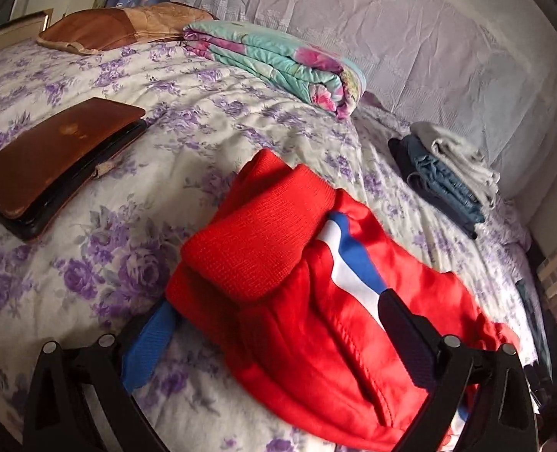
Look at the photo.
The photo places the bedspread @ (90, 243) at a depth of 85 millimeters.
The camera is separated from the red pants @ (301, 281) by 94 millimeters.
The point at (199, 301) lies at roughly 83 millimeters from the camera.
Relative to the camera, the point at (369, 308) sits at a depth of 122 millimeters.
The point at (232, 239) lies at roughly 87 millimeters from the camera.
